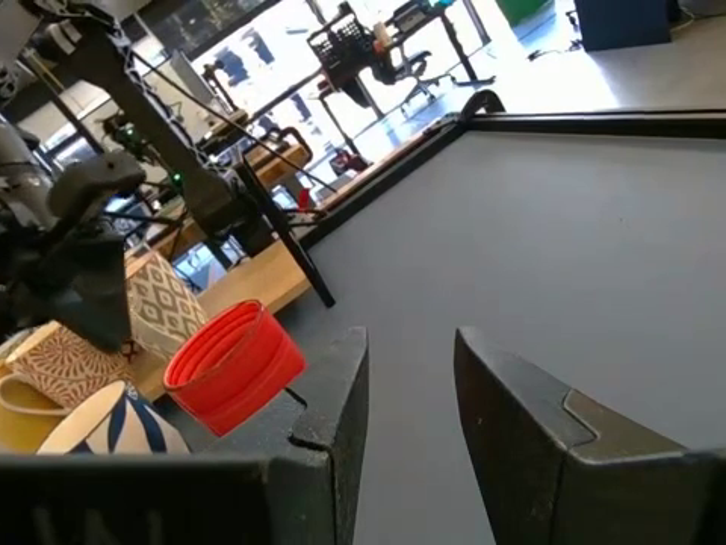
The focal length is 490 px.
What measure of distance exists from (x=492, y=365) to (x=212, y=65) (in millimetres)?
3281

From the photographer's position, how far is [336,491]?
61 millimetres

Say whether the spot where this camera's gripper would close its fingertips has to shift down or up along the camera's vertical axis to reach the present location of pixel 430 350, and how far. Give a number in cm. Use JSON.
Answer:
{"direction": "down", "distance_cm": 3.6}

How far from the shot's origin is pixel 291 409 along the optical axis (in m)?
0.068

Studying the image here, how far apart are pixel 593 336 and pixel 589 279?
0.052 meters

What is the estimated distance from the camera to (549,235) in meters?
0.378

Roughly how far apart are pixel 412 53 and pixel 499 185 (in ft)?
9.122

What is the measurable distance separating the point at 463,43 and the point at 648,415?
3274 millimetres

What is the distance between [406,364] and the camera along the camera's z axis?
35.2 centimetres

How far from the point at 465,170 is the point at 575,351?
12.55 inches

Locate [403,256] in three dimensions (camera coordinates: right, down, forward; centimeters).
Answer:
(3.9, -1.5, 47.6)

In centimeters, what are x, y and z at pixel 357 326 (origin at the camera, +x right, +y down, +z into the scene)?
(-0.4, 4.6, 42.6)

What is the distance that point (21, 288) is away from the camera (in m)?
0.336

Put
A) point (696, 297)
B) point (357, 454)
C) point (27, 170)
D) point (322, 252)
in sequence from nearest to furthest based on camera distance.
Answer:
point (357, 454) → point (696, 297) → point (27, 170) → point (322, 252)

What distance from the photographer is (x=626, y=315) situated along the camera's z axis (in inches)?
11.07

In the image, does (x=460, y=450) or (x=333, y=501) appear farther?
(x=460, y=450)

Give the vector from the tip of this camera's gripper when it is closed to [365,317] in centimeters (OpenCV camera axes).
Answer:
(-1.2, 1.9, 31.6)

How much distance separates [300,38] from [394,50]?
0.577m

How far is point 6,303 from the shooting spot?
1.129 feet

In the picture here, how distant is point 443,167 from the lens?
0.592 metres

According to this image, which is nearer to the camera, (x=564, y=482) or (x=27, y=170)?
(x=564, y=482)

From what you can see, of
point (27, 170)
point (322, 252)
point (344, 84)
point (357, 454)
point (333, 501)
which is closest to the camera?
point (333, 501)

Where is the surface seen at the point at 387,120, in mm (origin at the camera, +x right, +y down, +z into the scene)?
(154, -915, 2973)

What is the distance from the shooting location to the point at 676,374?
23.8 centimetres

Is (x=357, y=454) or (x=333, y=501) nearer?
(x=333, y=501)

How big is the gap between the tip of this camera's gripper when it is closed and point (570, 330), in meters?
0.217

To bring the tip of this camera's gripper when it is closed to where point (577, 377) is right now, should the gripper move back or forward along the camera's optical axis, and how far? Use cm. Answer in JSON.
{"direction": "forward", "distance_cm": 15.8}
